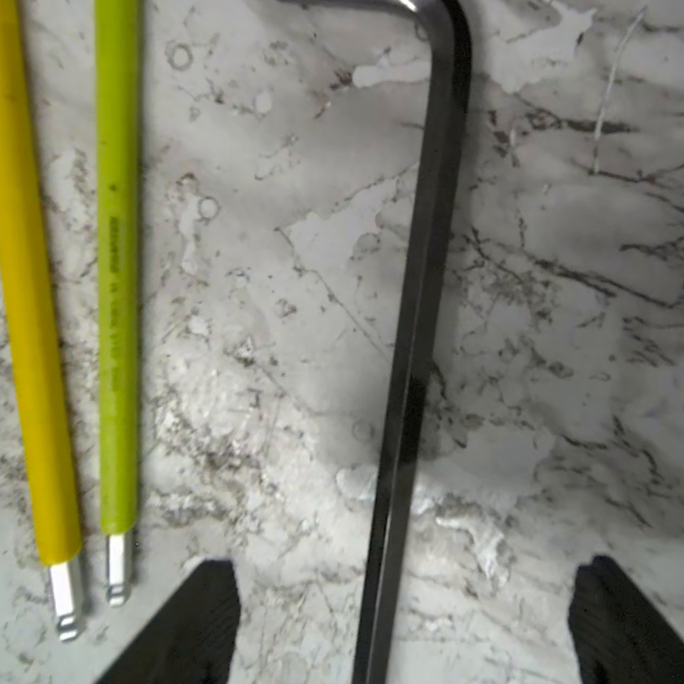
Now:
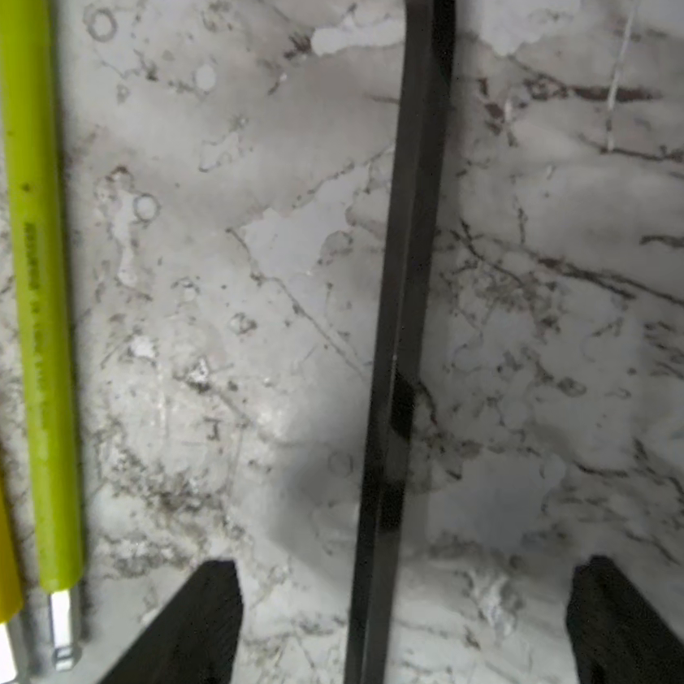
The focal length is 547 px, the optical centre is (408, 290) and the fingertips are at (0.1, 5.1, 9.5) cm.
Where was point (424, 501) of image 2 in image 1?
[433, 466]
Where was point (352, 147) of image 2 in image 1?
[383, 163]
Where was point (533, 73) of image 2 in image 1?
[534, 108]
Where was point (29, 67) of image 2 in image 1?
[121, 89]
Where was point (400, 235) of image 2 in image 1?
[420, 238]
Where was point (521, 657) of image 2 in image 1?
[513, 607]
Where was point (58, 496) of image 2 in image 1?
[121, 451]
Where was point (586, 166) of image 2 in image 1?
[576, 184]
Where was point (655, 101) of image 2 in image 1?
[633, 133]
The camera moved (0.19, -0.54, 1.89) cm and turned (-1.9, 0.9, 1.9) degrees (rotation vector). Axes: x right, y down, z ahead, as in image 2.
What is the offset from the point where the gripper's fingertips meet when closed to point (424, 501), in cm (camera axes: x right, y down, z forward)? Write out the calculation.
Match in image 1: (433, 466)
Lens distortion: small
Without the rotation = (433, 466) rotated by (1.9, -0.9, -1.9) degrees = (430, 445)
Disparity in y = 445 - 501 = -56 px
Pixels from centre = 445 - 290 = 155 px
Depth = (focal length · move down - pixels from centre · move ahead) / disparity = (547 · (-0.54) - 155 · 1.89) / (-56) = (-295.38 - 292.95) / (-56) = -588.33 / (-56) = 10.5 cm
Right of the camera ≈ 0.3 cm
Down from the camera ≈ 3.8 cm
Offset = (right, down, depth) - fingertips = (0.3, 3.8, 10.5) - (0.1, 5.1, 9.5) = (0.2, -1.3, 1.0) cm
Would closing now pinch that exact spot? maybe
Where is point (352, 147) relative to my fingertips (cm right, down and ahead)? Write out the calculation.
Match in image 1: (383, 163)
Lens distortion: small
Without the rotation = (383, 163) rotated by (1.9, -0.9, -1.9) degrees = (370, 145)
Disparity in x = 370 - 352 = 18 px
Pixels from centre = 370 - 408 = -38 px
Depth = (focal length · move right - pixels from centre · move ahead) / disparity = (547 · 0.19 - (-38) · 1.89) / 18 = (103.93 - (-71.82)) / 18 = 175.75 / 18 = 9.8 cm
Right of the camera ≈ -1.0 cm
Down from the camera ≈ -2.4 cm
Offset = (right, down, depth) - fingertips = (-1.0, -2.4, 9.8) - (0.1, 5.1, 9.5) = (-1.1, -7.5, 0.3) cm
Would closing now pinch that exact spot? no
